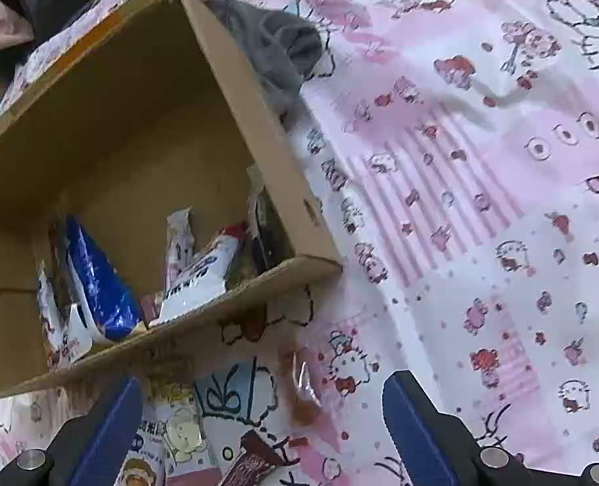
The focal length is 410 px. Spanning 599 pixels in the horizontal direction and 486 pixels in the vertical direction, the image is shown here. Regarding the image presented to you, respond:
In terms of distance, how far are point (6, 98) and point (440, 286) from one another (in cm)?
95.4

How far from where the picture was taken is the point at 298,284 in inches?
9.27

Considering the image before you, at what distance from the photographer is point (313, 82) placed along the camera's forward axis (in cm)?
31.6

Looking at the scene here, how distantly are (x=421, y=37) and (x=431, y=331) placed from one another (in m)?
0.22

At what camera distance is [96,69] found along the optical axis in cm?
23.1

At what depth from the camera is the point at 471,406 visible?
7.35 inches

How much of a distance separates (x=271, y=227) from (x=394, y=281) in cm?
8.3

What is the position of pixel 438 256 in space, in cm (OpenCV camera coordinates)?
(8.0, 0.7, 22.3)

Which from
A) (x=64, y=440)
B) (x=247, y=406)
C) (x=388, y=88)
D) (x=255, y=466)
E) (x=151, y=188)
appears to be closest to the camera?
(x=64, y=440)

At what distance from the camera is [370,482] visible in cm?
18.8

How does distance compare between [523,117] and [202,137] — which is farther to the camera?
[202,137]

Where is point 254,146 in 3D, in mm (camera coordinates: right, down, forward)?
(-19, -43, 177)

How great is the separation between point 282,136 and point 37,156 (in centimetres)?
20.2

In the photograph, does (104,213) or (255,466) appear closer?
(255,466)

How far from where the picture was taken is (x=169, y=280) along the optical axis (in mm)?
251

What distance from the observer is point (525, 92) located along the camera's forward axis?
226mm

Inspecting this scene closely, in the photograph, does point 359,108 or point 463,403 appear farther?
point 359,108

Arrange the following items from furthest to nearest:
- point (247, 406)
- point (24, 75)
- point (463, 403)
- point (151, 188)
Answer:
point (24, 75)
point (151, 188)
point (247, 406)
point (463, 403)

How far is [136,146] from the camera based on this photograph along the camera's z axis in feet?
1.04

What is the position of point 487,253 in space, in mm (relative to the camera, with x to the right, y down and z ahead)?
(105, 5, 209)

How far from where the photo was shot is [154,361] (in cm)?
27.7

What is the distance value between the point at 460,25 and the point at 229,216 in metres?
0.23

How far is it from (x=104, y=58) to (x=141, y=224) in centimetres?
13.4
